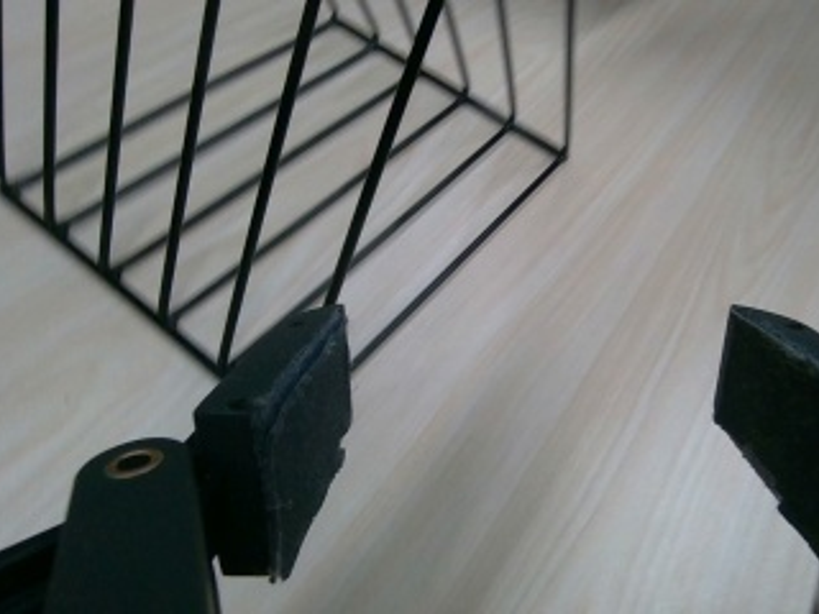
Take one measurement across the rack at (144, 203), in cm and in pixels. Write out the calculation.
Actual size ≈ 22.7 cm
Opposite edges: (1, 186), (538, 186)
Apparent size = 538 − 1 = 537 px
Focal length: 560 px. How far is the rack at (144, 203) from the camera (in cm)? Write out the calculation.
Depth = focal length × actual size / apparent size = 560 × 22.7 / 537 = 23.7 cm
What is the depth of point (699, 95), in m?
0.34
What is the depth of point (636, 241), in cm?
26.6
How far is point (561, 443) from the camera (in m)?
0.20
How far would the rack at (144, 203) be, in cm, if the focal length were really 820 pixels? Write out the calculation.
Depth = focal length × actual size / apparent size = 820 × 22.7 / 537 = 34.7 cm
